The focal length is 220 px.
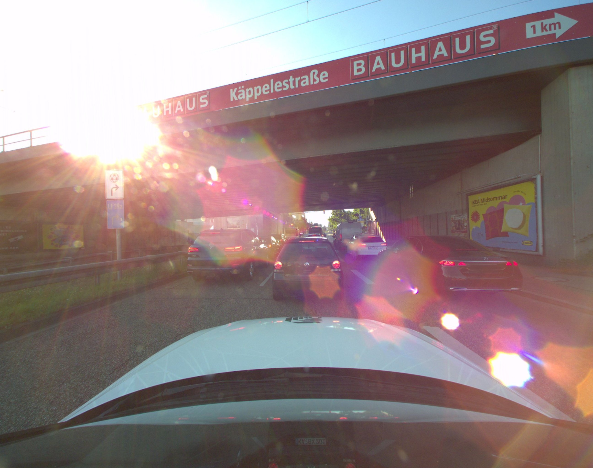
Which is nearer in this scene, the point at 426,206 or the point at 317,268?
the point at 317,268

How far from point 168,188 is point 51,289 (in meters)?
11.4

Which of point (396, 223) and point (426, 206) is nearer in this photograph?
point (426, 206)

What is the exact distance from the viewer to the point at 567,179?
6.77 m

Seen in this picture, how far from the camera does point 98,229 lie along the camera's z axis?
26.7 m

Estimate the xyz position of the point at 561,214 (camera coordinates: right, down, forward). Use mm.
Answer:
(8238, -563, 7018)

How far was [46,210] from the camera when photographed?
72.1ft

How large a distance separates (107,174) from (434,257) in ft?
31.8

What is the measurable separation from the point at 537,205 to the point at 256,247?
394 inches

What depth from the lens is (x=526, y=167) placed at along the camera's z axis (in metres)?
8.14

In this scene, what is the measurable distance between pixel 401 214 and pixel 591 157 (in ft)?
49.3

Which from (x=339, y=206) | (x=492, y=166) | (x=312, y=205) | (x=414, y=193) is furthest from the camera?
(x=339, y=206)

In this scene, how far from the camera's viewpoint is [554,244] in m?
7.23

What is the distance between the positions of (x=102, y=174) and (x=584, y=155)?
1470 cm

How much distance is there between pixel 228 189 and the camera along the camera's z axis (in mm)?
17113

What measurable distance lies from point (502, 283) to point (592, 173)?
564 centimetres

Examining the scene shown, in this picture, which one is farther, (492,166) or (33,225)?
(33,225)

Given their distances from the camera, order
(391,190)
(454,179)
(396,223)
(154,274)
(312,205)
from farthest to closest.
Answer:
(312,205), (396,223), (391,190), (454,179), (154,274)

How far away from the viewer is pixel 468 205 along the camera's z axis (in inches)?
446

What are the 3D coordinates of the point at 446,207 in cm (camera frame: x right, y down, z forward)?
(895, -153, 1360)

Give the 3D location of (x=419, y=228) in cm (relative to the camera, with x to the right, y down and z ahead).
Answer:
(942, -35, 1761)

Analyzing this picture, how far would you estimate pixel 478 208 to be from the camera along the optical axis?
10.6m

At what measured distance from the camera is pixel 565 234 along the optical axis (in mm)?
6903
